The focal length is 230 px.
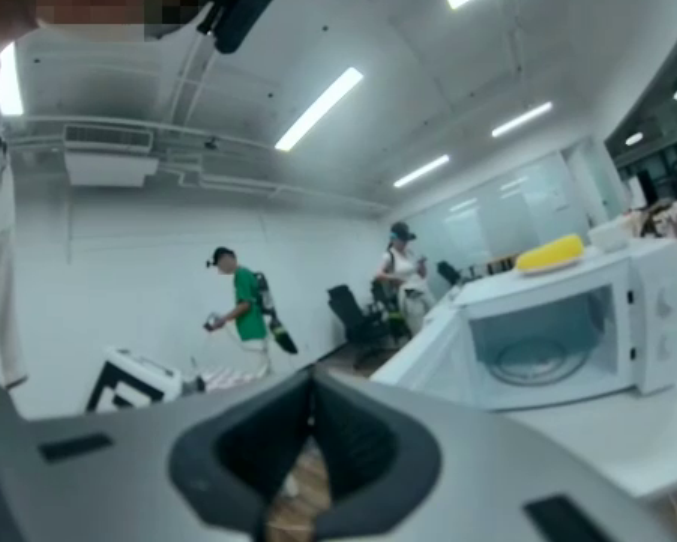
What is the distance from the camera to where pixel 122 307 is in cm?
184.3

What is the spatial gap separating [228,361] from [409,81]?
4739 mm

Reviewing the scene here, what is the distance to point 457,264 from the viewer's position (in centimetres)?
510.1

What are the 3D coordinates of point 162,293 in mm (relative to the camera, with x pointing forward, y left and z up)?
(2208, 2060, -287)

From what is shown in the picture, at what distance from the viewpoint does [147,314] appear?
203.0 centimetres

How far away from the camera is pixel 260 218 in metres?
3.469

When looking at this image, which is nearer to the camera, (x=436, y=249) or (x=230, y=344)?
(x=230, y=344)

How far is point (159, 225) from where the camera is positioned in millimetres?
2339

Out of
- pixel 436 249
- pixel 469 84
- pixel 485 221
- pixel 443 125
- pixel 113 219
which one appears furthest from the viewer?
pixel 436 249

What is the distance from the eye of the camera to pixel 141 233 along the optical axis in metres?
2.157

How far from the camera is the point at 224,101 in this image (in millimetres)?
2185

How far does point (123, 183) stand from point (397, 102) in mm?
4178

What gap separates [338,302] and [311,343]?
2.744ft

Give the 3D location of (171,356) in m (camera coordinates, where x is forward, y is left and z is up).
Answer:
(2.093, 1.866, -1.005)

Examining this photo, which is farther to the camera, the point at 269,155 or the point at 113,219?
the point at 269,155

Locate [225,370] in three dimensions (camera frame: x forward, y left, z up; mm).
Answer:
(1364, 752, -688)

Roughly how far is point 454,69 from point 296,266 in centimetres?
411.3

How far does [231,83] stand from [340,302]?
323.3 centimetres

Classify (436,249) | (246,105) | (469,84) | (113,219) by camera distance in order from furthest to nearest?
(436,249) > (469,84) > (246,105) > (113,219)

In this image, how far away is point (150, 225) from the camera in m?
2.255

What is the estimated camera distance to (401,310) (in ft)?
6.859

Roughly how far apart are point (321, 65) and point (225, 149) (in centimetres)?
178.1

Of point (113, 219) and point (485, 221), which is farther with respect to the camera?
point (485, 221)
